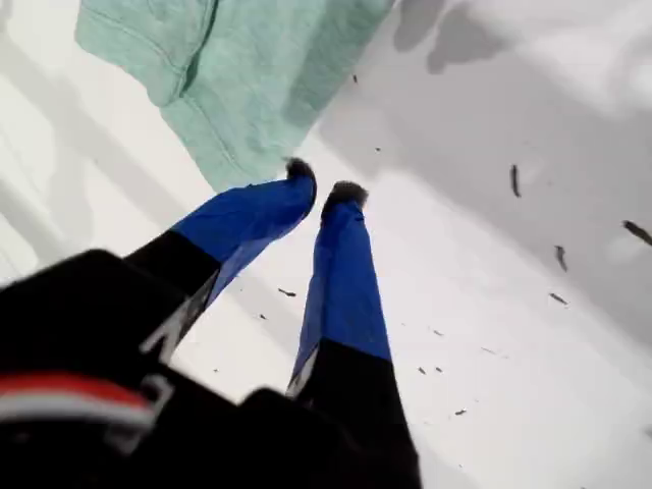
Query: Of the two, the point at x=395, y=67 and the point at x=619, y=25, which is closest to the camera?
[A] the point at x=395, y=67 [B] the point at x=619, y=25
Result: B
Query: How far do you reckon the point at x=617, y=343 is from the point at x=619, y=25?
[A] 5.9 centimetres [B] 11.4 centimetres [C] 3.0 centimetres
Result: B
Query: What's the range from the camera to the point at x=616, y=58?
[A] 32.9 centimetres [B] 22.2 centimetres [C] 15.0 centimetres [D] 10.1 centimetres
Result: C
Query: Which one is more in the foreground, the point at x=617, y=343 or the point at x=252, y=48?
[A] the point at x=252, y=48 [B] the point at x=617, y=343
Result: B
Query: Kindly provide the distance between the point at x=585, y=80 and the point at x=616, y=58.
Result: 1.0 centimetres.
